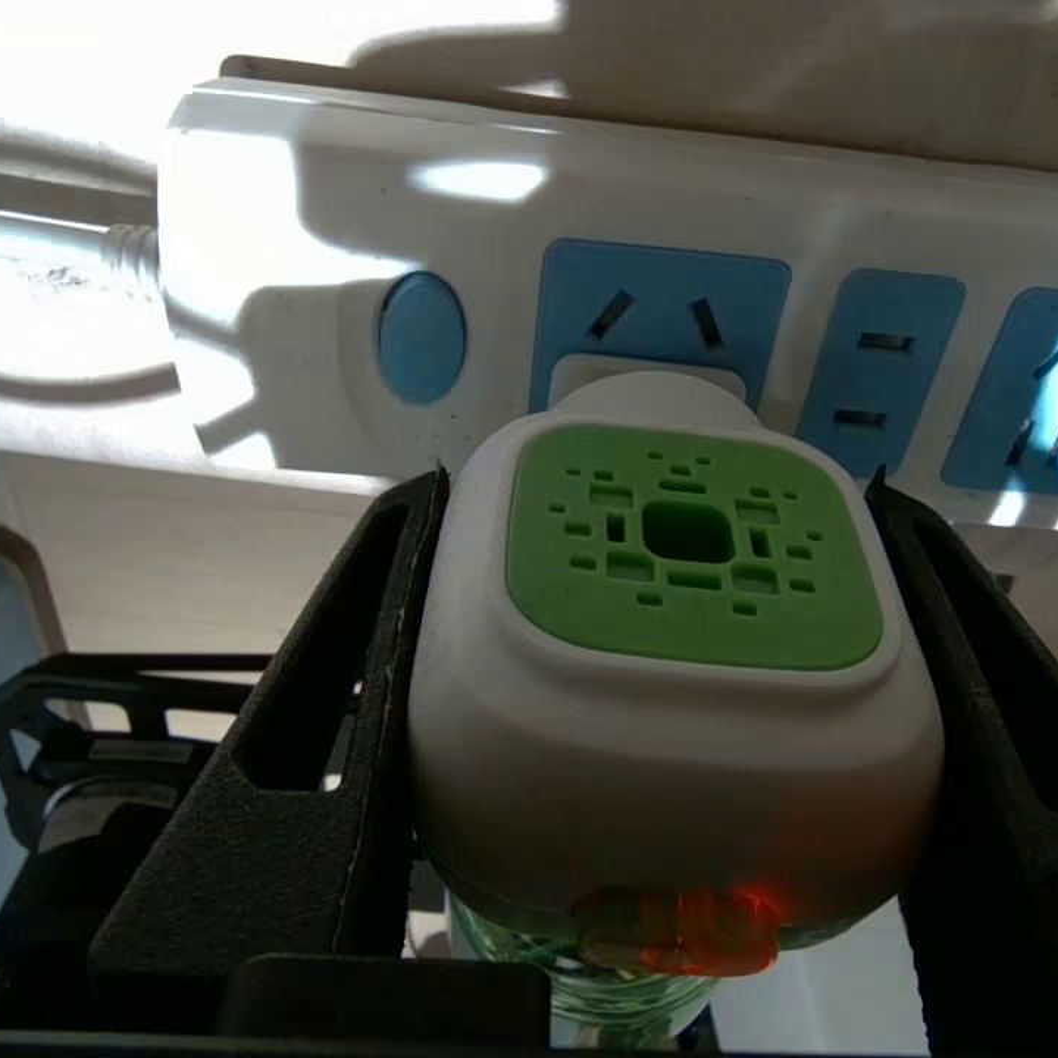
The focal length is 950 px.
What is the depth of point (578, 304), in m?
0.142
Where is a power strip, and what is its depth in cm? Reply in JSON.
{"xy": [441, 254], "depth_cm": 13.9}
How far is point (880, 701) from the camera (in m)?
0.079
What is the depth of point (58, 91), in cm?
14.3
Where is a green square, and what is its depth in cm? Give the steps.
Location: (754, 578)
Edges: (508, 528), (868, 567)
Span in the image = √((868 - 508)² + (567 - 528)²) = 362 px
Real span ≈ 3.3 cm
Depth = focal length · real span / span in the image = 950 · 3.3 / 362 = 8.7 cm
